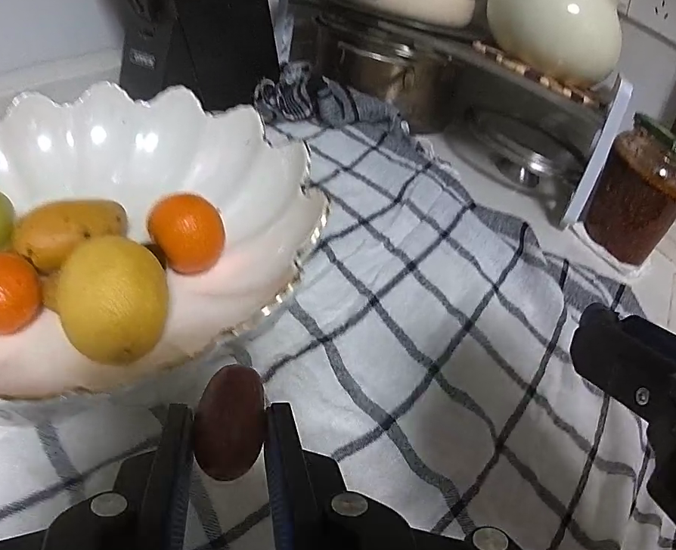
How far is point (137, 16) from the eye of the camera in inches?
14.34

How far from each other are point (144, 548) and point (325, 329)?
0.209 meters

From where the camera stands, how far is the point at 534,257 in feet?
1.144

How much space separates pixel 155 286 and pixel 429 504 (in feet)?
0.539

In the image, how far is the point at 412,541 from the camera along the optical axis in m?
0.070

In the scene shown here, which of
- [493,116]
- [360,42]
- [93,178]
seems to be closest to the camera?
[93,178]

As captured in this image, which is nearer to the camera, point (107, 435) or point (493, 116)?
point (107, 435)

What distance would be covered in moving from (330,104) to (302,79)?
0.129 feet

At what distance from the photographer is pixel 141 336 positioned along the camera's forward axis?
187 mm

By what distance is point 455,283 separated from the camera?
33.1 centimetres

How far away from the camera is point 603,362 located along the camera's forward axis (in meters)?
0.135

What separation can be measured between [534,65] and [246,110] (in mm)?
321

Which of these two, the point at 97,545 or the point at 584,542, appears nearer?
the point at 97,545

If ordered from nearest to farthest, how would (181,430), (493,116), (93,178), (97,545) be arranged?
(97,545) → (181,430) → (93,178) → (493,116)

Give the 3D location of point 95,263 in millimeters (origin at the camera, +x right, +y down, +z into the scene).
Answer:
(-105, -6, 183)

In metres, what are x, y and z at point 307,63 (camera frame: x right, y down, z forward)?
(-0.029, -0.277, 0.569)

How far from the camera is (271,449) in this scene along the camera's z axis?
0.100 metres

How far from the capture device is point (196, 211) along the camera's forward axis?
24.4 centimetres

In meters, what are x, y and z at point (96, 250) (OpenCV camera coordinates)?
(-0.107, -0.012, 0.187)

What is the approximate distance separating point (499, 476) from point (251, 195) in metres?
0.226

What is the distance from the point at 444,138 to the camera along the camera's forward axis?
56.1 cm

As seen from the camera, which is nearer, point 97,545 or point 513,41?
point 97,545

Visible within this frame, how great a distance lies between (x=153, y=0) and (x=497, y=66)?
12.82 inches
